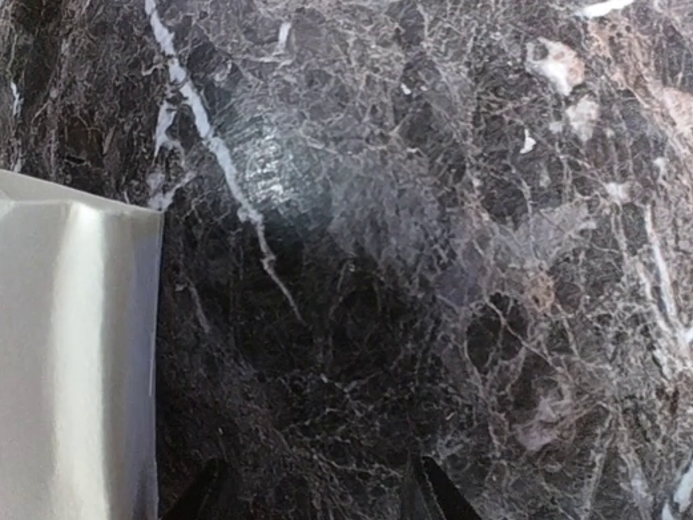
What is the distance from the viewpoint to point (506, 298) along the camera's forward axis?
0.353ft

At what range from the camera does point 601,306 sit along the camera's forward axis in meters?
0.098

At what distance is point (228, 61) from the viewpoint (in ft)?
0.457

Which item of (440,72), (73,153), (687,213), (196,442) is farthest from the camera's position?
(73,153)

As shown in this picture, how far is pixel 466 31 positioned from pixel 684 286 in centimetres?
8.6

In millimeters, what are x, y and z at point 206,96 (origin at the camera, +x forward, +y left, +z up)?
(143, 47, 56)

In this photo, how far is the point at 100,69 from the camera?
0.168 metres

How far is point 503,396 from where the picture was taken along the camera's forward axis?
10.8 cm

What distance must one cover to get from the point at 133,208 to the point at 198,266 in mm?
33

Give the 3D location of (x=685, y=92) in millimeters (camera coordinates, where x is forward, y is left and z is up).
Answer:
(87, -85, 41)

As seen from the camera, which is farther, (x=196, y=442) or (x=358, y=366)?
(x=196, y=442)

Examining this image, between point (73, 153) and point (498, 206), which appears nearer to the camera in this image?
point (498, 206)

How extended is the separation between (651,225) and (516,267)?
1.41 inches

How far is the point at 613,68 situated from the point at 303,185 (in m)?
0.091

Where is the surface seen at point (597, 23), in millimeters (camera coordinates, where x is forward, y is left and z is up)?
(95, -66, 60)

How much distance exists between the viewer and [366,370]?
122mm

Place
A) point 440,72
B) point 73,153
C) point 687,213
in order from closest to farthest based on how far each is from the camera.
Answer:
point 687,213, point 440,72, point 73,153

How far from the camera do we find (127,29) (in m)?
0.161

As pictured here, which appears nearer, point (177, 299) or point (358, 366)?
point (358, 366)

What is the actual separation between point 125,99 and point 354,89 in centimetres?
10.0

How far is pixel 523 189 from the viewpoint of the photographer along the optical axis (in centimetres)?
10.5

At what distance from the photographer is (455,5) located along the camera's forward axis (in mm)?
109

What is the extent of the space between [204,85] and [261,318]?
0.081 meters
